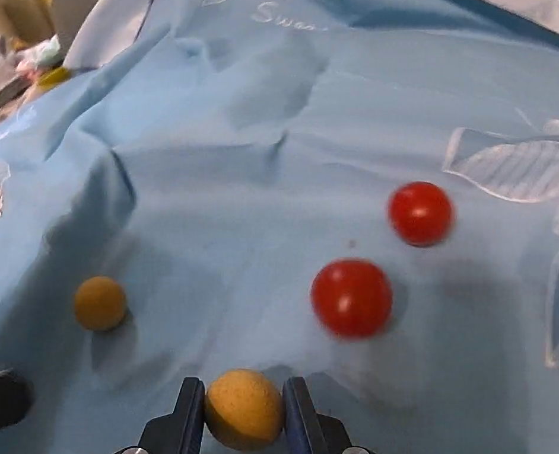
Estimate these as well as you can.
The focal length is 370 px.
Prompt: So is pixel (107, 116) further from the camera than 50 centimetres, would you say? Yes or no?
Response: no

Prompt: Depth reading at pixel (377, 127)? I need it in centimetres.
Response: 17.8 centimetres

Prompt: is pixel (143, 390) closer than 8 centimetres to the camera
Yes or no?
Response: no

